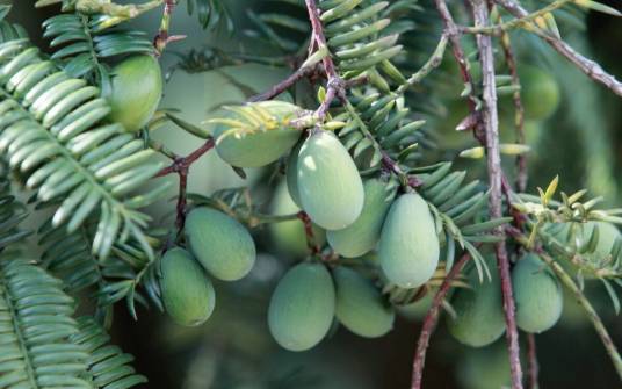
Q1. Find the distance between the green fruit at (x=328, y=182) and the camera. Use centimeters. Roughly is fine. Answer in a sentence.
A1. The range from the camera to the green fruit at (x=328, y=182) is 37 cm.

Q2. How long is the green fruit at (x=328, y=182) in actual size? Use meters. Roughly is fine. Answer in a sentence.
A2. Measured along its longest side, the green fruit at (x=328, y=182) is about 0.03 m.

